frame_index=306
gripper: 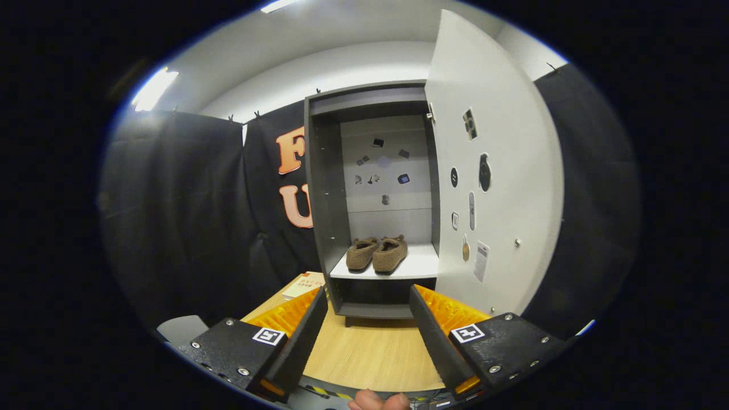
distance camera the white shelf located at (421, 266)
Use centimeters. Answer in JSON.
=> {"value_cm": 51.9}
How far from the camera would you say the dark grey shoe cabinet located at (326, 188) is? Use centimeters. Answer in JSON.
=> {"value_cm": 55.5}
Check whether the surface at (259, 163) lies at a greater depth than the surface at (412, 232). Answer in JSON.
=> {"value": true}
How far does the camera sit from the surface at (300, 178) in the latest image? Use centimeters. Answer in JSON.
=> {"value_cm": 92.8}
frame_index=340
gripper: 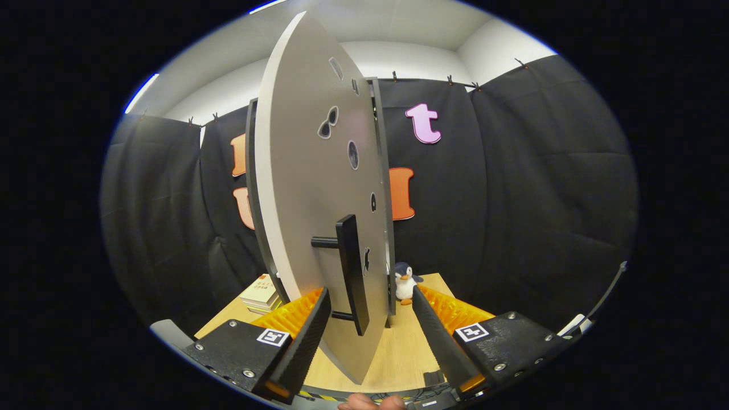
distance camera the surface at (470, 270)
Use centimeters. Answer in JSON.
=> {"value_cm": 88.3}
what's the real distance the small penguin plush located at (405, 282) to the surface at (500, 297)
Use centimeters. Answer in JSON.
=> {"value_cm": 76.7}
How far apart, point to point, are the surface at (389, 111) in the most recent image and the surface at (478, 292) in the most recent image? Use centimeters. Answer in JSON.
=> {"value_cm": 128.5}
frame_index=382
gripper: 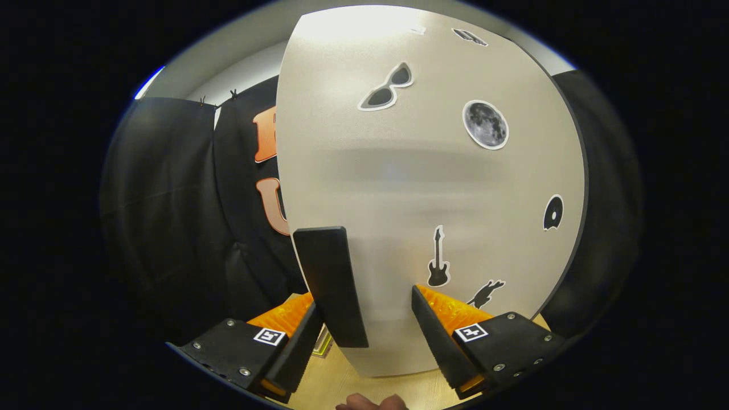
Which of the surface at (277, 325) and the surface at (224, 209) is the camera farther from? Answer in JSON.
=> {"value": "surface at (224, 209)"}
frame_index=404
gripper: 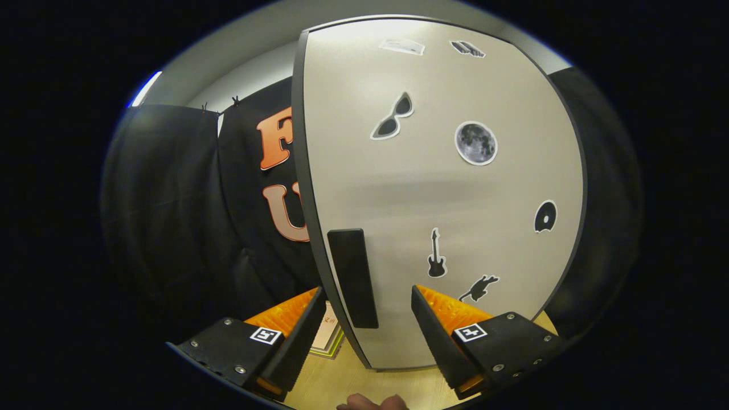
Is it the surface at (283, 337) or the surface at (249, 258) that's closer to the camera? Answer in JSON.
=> {"value": "surface at (283, 337)"}
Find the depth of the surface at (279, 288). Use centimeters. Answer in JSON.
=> {"value_cm": 75.3}
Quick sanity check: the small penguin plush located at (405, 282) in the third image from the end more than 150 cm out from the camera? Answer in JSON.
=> {"value": false}
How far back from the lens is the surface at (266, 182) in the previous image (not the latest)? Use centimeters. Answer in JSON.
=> {"value_cm": 65.3}
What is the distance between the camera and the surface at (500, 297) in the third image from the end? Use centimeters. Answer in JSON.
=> {"value_cm": 82.3}
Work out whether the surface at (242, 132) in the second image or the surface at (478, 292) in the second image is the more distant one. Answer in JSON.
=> {"value": "surface at (478, 292) in the second image"}
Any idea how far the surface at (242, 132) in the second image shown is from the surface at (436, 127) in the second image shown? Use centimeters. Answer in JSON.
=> {"value_cm": 105.6}
